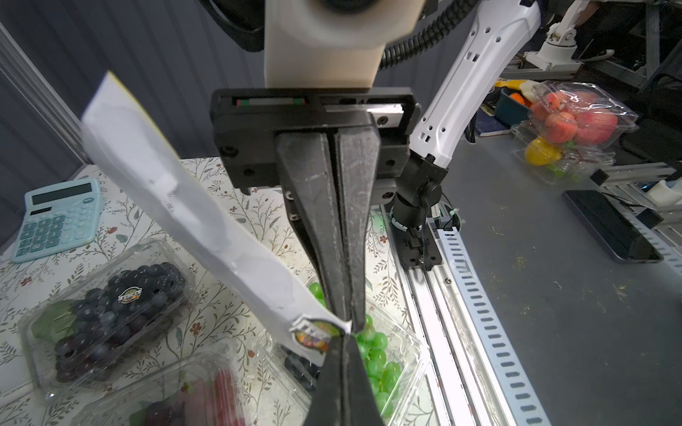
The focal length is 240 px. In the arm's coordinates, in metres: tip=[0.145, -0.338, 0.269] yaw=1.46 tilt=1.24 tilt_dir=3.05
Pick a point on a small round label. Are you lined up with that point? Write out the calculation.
Small round label: at (131, 293)
Going straight down, the gripper lands at: (341, 347)
Gap right in the image ≈ -0.278 m
Gap up in the image ≈ 0.114 m
Image right, in the arm's axes = (cos(yaw), sin(yaw)) = (cos(1.46), sin(1.46)) = (0.111, 0.994)
Image up, in the arm's axes = (-sin(yaw), cos(yaw)) = (-0.994, 0.111)
Move = gap right · image right + gap up · image up = -0.278 · (0.111, 0.994) + 0.114 · (-0.994, 0.111) = (-0.144, -0.264) m
New position = tip + move = (0.145, -0.338) + (-0.144, -0.264) = (0.001, -0.602) m
Length of the move = √((-0.144)² + (-0.264)²) = 0.301 m
Lined up (within 0.02 m)? 0.301 ≥ 0.02, so no
